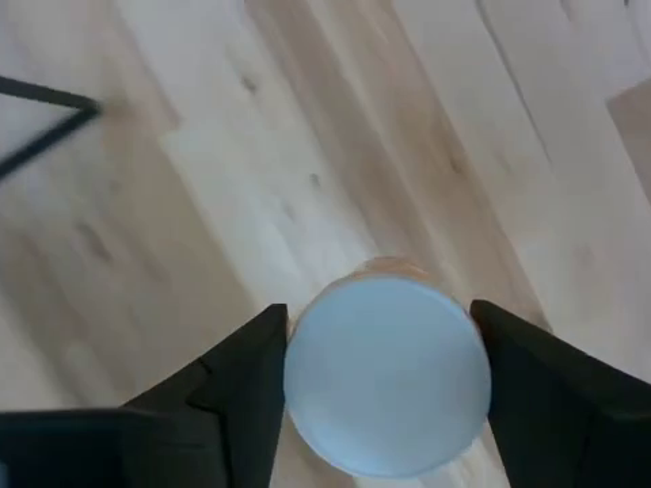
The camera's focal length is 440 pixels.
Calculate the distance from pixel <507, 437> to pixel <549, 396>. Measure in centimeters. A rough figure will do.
About 2cm apart.
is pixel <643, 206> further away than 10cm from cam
yes
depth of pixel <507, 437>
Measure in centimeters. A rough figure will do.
Somewhere near 8cm.
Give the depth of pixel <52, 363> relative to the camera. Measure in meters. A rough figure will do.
I'd estimate 0.34m.
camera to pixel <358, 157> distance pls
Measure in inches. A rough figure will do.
The depth is 11in.
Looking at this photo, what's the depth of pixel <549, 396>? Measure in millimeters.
About 69mm.
